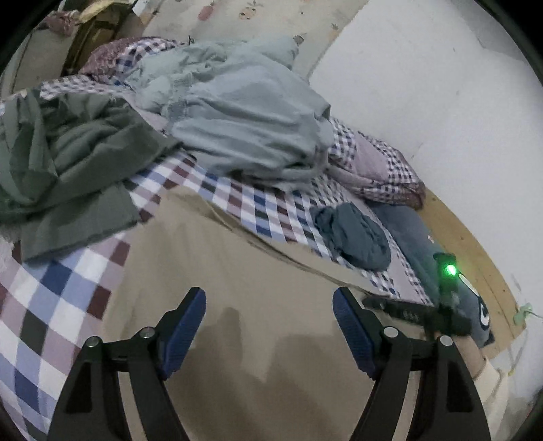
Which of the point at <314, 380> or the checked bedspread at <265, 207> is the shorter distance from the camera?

Of the point at <314, 380> and the checked bedspread at <265, 207>, the lower depth value goes to the point at <314, 380>.

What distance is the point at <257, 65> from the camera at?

From where the picture was taken, the point at <257, 65> is about 435 mm away.

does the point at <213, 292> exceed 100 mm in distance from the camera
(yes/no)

yes

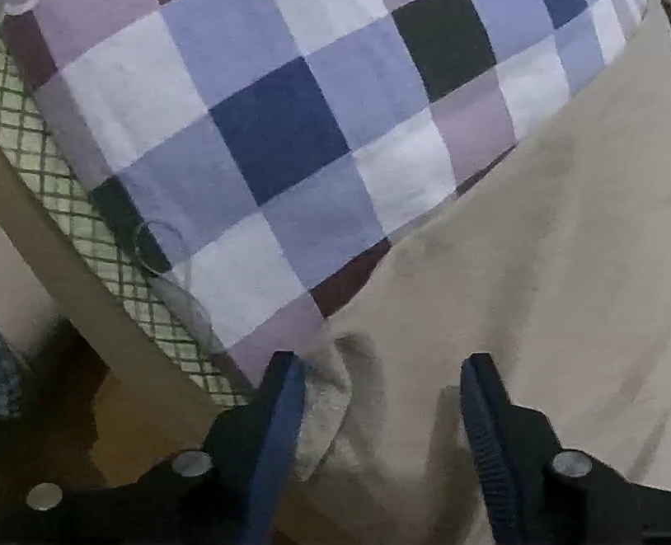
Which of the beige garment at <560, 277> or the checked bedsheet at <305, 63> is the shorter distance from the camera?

Of the beige garment at <560, 277> and the checked bedsheet at <305, 63>, the lower depth value goes to the checked bedsheet.

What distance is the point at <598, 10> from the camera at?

From where the picture was taken, the point at <598, 10> is about 139 mm away.

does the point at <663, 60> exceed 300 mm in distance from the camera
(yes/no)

no

